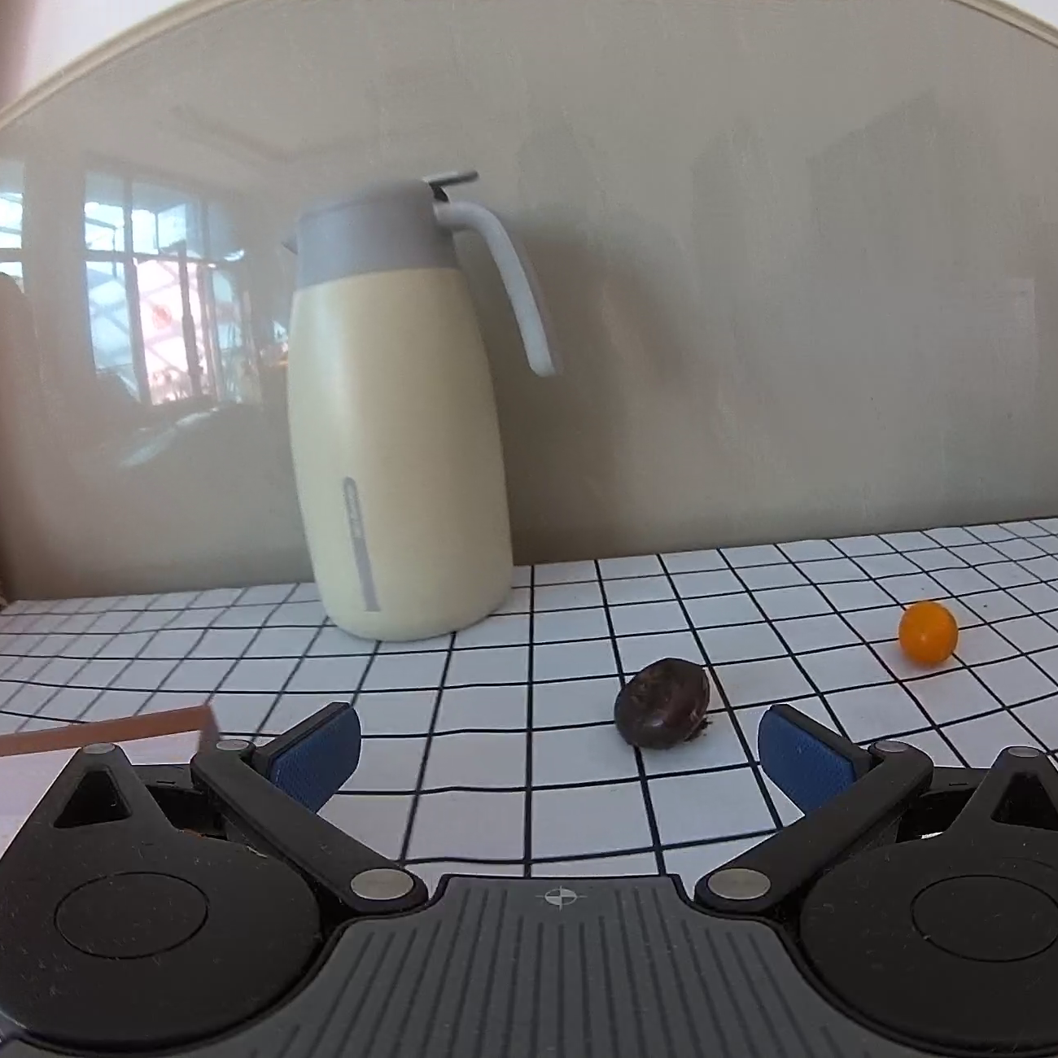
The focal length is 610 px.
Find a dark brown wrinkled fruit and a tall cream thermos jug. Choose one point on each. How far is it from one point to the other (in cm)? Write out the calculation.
Dark brown wrinkled fruit: at (663, 703), depth ≈ 24.6 cm
Tall cream thermos jug: at (396, 449), depth ≈ 31.8 cm
Gap in the image plane ≈ 17.7 cm
Depth gap = 31.8 − 24.6 = 7.2 cm
Total distance = √(gap in the image plane² + depth gap²) = √(17.7² + 7.2²) = 19.1 cm
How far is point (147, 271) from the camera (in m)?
0.393
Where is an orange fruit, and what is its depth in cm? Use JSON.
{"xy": [929, 633], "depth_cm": 27.3}
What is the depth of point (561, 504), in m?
0.476
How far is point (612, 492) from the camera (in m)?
0.474
